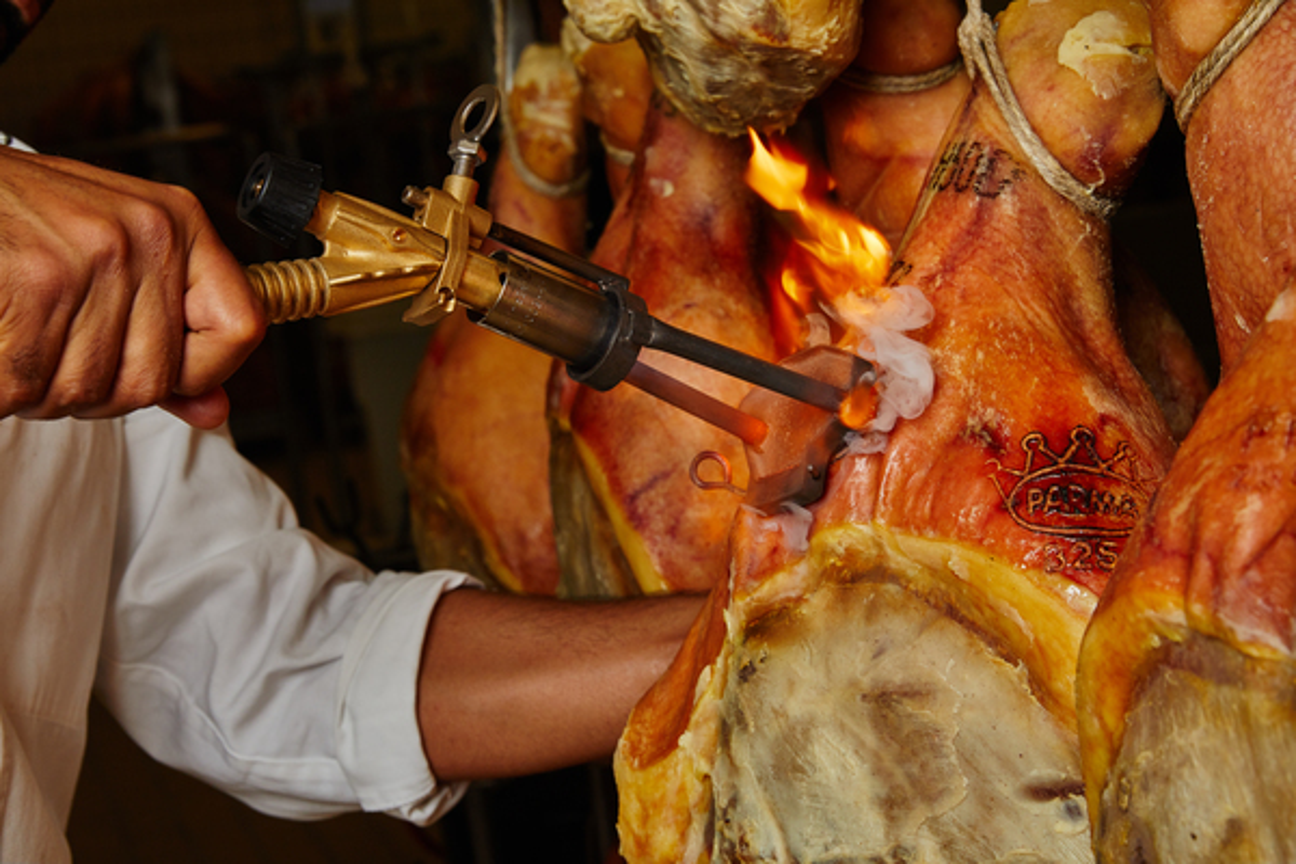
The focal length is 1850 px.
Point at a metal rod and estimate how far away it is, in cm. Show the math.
Location: (744, 366)
Opposite edges: (653, 333), (841, 402)
Span in the image = sqrt((841 - 653)^2 + (402 - 333)^2) = 200 px
Actual span: about 10.4 cm
Distance from the camera = focal length * actual span / span in the image = 1850 * 10.4 / 200 = 96.2 cm
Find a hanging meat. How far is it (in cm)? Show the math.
Location: (471, 355)
Opposite edges: (467, 567), (554, 48)
Span in the image = sqrt((554 - 467)^2 + (567 - 48)^2) = 526 px
Actual span: about 43.7 cm
Distance from the camera = focal length * actual span / span in the image = 1850 * 43.7 / 526 = 153.7 cm
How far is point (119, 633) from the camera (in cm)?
137.3
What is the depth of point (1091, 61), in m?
1.027
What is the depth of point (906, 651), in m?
1.005
